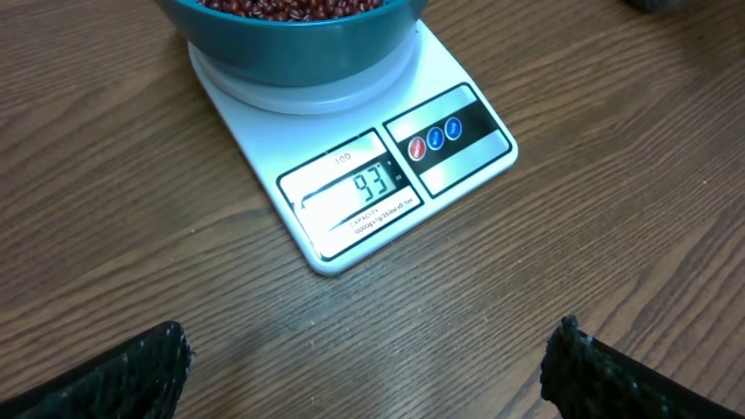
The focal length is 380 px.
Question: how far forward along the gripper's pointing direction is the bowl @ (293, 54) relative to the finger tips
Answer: Approximately 10.7 cm.

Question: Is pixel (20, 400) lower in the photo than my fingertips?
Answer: Yes.

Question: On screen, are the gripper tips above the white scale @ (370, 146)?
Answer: No.

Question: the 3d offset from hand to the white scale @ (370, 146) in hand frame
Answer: 0.2 cm left, then 0.8 cm up, then 14.8 cm forward.

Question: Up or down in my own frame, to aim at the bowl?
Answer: Up.

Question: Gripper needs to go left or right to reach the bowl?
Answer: Left.

